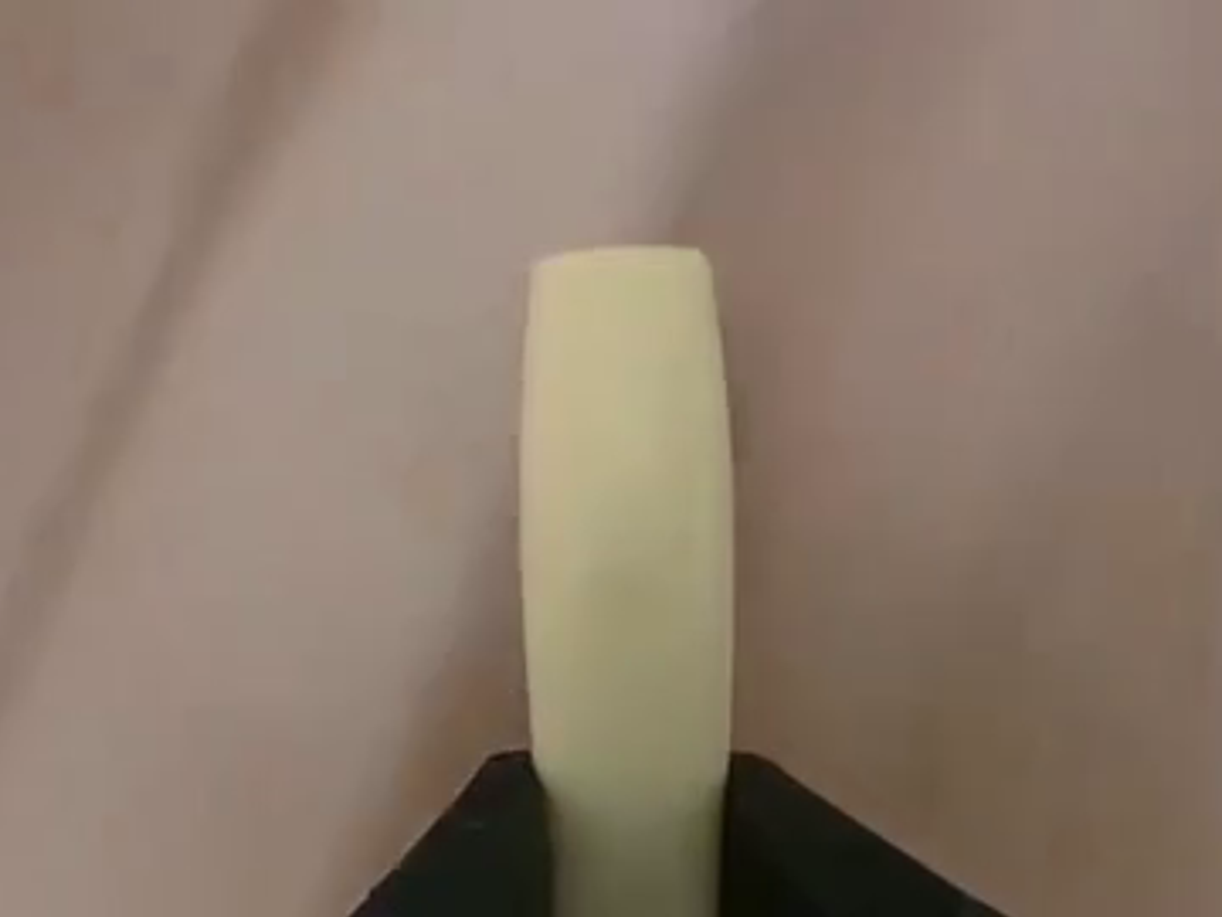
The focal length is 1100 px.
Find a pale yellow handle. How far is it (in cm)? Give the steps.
Position in the image: (619, 847)
Endpoints: (531, 733), (731, 733)
Size in the image = 731 − 531 = 200 px
Real size ≈ 1.7 cm
Distance = focal length × real size / size in the image = 1100 × 1.7 / 200 = 9.3 cm
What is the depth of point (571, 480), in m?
0.09
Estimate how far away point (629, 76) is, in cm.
11.1
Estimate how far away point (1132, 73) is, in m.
0.11
